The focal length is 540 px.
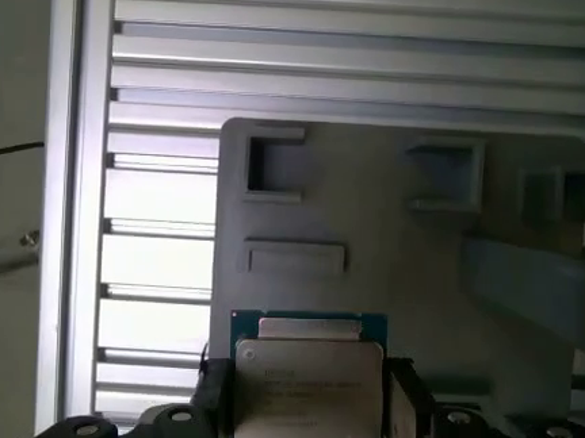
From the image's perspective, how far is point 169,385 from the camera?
1.066 ft

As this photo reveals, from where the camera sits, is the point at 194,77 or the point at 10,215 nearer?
the point at 194,77

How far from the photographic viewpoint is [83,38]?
1.043ft

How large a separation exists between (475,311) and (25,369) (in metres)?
1.111

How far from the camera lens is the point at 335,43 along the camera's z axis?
31.9 cm

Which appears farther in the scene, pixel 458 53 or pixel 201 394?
pixel 458 53

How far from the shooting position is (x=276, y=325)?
0.158 metres

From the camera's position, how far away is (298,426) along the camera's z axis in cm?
15.6

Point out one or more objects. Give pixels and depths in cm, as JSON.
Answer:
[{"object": "cpu", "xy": [308, 403], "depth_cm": 15.5}]

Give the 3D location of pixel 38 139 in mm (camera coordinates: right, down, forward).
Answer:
(-551, -172, 1128)

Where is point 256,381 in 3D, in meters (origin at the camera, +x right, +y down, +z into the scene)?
(-0.011, 0.047, 0.155)

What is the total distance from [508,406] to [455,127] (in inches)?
6.71

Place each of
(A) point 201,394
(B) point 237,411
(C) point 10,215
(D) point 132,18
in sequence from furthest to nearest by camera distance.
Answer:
(C) point 10,215
(D) point 132,18
(B) point 237,411
(A) point 201,394

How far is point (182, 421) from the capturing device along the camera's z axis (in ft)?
0.378

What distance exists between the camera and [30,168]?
1.130m

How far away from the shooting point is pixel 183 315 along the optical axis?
0.323 m

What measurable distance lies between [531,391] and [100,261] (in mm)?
271

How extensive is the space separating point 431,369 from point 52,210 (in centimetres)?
24.6
